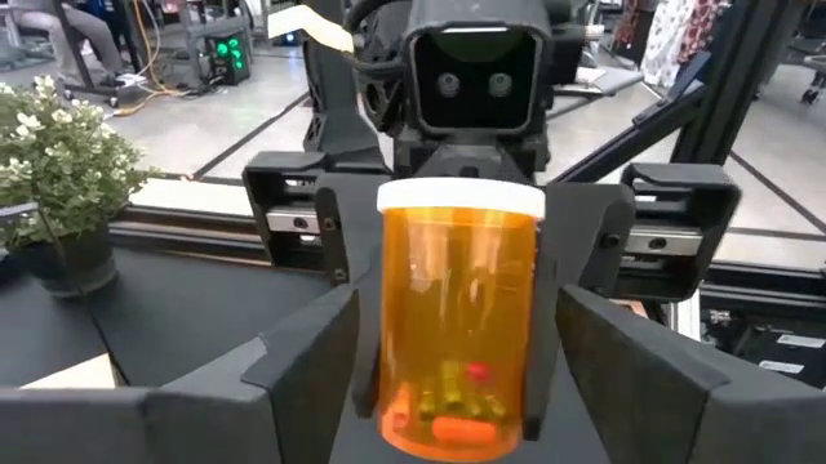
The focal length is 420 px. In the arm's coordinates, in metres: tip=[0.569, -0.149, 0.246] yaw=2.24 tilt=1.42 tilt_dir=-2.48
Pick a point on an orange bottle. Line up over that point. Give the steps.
Orange bottle: pixel (460, 316)
Where the gripper would land: (455, 309)
Offset right in the picture ≈ 0.000 m
Offset up in the picture ≈ -0.011 m
Picture right, in the arm's axes = (cos(yaw), sin(yaw)) = (cos(2.24), sin(2.24)) = (-0.620, 0.784)
Picture up, in the arm's axes = (-sin(yaw), cos(yaw)) = (-0.784, -0.620)
Move = offset right × picture right + offset up × picture up = 0.000 × (-0.620, 0.784) + (-0.011) × (-0.784, -0.620) = (0.009, 0.007) m
New position = tip + move = (0.569, -0.149) + (0.009, 0.007) = (0.578, -0.142) m
Distance to move = √(0.009² + 0.007²) = 0.011 m
Already lined up (within 0.02 m)? 0.011 < 0.02, so yes
